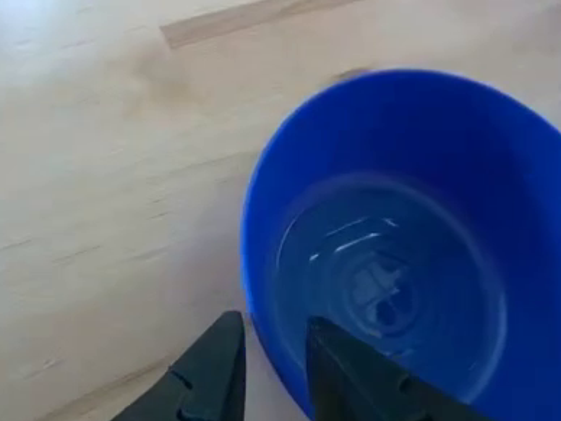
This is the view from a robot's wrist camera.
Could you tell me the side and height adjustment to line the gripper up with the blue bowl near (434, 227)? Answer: 6.1 cm to the right, 0.6 cm up
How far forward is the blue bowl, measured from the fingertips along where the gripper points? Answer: roughly 6.7 cm
